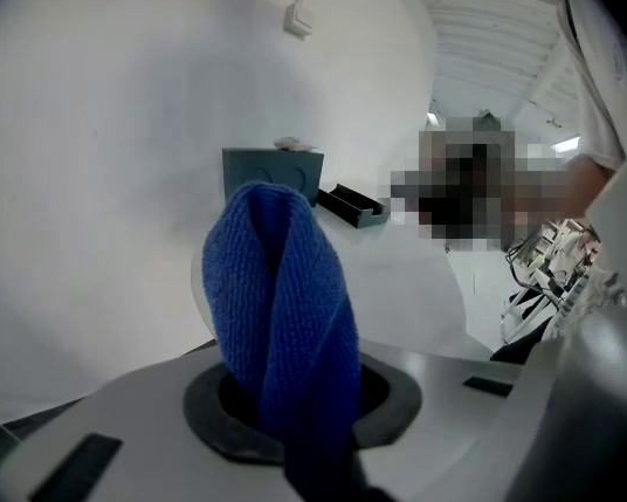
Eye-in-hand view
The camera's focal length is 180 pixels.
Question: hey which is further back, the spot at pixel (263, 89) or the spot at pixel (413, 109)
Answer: the spot at pixel (413, 109)

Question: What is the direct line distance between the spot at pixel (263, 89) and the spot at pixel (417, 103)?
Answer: 1509mm

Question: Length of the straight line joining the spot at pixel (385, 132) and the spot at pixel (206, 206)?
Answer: 1129mm

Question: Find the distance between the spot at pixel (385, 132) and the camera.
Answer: 976mm

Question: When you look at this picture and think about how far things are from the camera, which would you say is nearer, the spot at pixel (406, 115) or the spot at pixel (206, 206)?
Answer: the spot at pixel (206, 206)

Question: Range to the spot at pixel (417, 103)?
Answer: 1144mm

